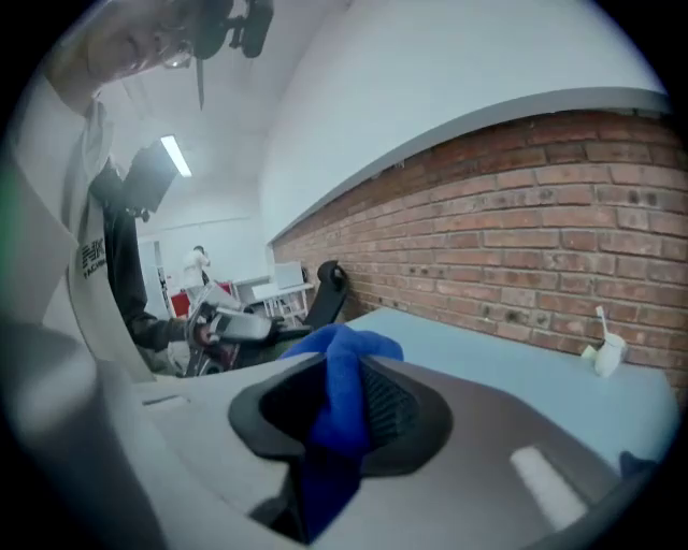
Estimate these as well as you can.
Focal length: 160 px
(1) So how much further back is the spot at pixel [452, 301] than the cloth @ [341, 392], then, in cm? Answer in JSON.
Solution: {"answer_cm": 46.1}
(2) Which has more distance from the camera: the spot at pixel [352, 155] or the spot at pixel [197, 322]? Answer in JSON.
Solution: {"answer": "spot at pixel [352, 155]"}
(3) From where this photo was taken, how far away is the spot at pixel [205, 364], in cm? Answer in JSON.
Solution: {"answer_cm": 14.9}
